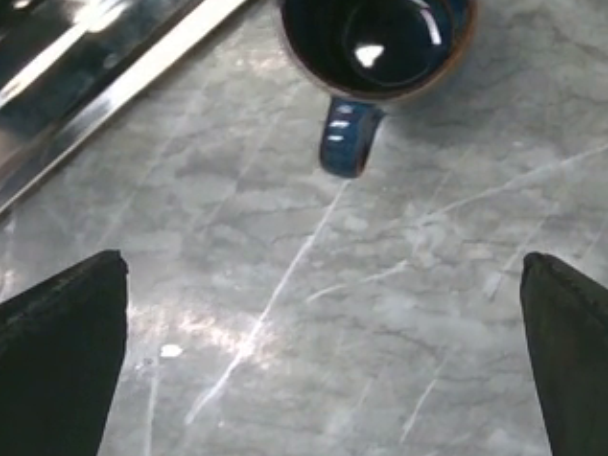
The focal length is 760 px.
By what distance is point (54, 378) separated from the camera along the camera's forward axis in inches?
4.69

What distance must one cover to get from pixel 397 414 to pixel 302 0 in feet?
0.574

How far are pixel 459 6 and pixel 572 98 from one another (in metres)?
0.072

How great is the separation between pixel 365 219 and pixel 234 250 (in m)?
0.058

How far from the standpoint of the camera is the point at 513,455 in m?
0.312

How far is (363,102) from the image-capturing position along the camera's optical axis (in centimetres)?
23.2

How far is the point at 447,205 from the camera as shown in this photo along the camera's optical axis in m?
0.309

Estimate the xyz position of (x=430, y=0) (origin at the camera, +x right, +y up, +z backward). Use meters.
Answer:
(0.049, 0.089, -0.286)

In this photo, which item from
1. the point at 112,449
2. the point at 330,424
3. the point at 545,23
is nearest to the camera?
the point at 545,23

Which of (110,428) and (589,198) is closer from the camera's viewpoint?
(589,198)

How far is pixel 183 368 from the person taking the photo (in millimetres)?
338

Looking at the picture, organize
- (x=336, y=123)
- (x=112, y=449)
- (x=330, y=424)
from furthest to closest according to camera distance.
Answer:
(x=112, y=449), (x=330, y=424), (x=336, y=123)

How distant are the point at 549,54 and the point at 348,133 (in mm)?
107

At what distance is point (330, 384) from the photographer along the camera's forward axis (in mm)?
325

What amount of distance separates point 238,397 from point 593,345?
245 millimetres

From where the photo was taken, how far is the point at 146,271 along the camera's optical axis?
0.337 meters

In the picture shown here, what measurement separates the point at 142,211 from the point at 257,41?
0.295 ft

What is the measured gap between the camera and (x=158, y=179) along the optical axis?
0.333 metres

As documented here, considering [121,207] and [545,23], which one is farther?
[121,207]

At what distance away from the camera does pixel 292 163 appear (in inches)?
12.61

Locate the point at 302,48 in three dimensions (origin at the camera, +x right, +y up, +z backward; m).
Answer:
(0.000, 0.059, -0.243)

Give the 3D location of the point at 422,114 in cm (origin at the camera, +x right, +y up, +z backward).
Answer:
(4.9, 4.7, -30.8)
